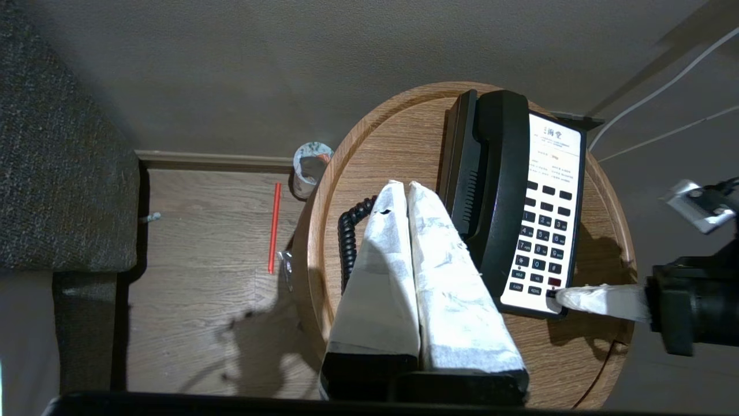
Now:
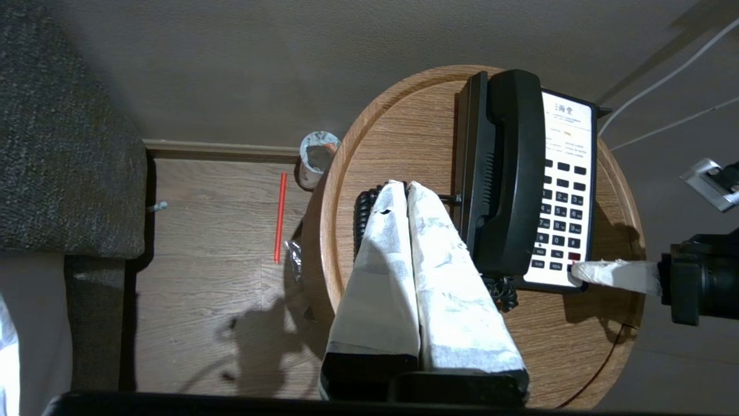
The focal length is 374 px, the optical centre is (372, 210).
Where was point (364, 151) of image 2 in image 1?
[353, 170]
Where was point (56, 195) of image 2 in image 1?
[43, 213]
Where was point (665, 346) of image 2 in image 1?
[660, 356]
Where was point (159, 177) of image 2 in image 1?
[152, 188]
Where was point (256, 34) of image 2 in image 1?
[246, 50]
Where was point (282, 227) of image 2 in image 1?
[276, 238]
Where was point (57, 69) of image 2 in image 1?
[45, 86]
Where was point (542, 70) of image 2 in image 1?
[533, 85]
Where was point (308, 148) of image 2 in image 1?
[302, 159]
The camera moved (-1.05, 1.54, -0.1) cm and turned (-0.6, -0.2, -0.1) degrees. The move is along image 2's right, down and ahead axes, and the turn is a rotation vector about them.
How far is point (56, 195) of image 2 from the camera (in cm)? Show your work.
In image 1: (43, 213)
Lens distortion: small
Without the rotation = (43, 213) rotated by (0.6, 0.2, 0.1) degrees = (45, 209)
Shift in y = 209 - 195 = 14 px
Pixels from centre = 209 - 210 = -1 px
Depth = (focal length * move down - pixels from centre * move ahead) / shift = (374 * 1.54 - (-1) * (-0.1)) / 14 = (575.96 - 0.1) / 14 = 575.86 / 14 = 41.1 cm
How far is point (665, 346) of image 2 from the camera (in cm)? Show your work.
In image 1: (660, 356)
Lens distortion: small
Without the rotation = (660, 356) rotated by (0.6, 0.2, 0.1) degrees = (661, 352)
Shift in y = 352 - 346 = 6 px, too small to triangulate
Estimated depth: about 84.8 cm
